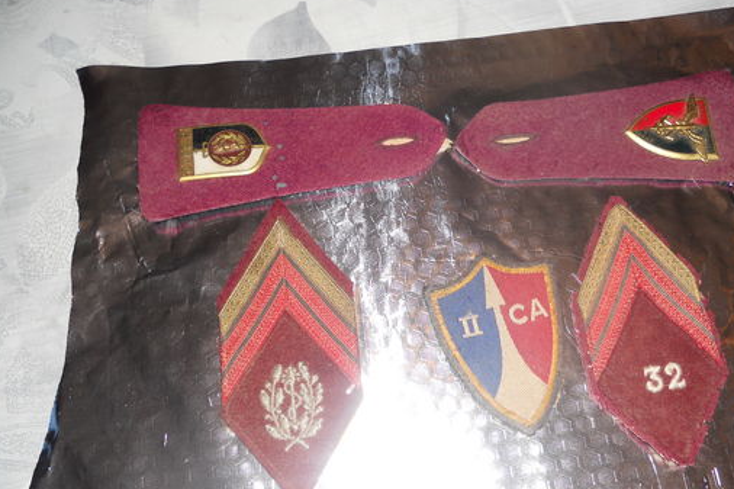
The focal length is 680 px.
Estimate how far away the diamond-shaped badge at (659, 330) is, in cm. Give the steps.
Endpoints: (610, 197), (683, 466)
Real span ≈ 10.9 cm
Span in pixels = sqrt((683 - 610)^2 + (466 - 197)^2) = 279 px
Distance = focal length * real span / span in pixels = 680 * 10.9 / 279 = 26.6 cm
